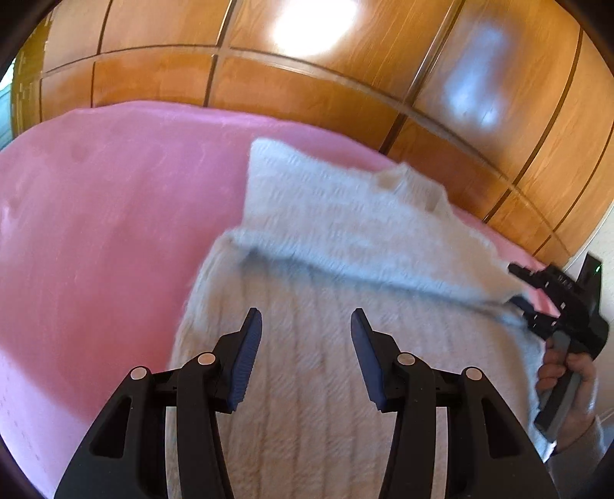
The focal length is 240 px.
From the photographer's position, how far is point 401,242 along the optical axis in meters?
0.21

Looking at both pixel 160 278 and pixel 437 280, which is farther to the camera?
pixel 437 280

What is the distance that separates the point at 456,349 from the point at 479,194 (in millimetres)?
524

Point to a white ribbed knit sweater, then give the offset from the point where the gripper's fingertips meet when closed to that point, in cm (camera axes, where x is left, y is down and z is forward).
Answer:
(326,238), offset (-1.7, -4.9, 5.5)

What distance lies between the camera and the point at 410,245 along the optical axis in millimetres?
211

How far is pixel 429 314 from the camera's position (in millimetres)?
182

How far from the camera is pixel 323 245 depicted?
0.18m

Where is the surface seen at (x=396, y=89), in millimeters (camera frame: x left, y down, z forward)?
(-176, -324, 354)

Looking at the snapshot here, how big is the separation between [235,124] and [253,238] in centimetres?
28.8

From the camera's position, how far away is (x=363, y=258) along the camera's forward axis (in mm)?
185

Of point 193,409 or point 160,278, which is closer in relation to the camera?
point 193,409

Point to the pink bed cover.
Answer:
(96, 230)

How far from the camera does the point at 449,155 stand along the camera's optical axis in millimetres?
434

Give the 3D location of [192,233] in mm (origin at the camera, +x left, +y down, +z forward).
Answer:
(90, -18, 174)

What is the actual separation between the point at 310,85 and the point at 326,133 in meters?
0.11

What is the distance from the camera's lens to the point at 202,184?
0.22 metres

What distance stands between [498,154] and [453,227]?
1.210ft

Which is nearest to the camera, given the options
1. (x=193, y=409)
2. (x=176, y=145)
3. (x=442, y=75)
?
(x=193, y=409)

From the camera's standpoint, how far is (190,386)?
6.0cm
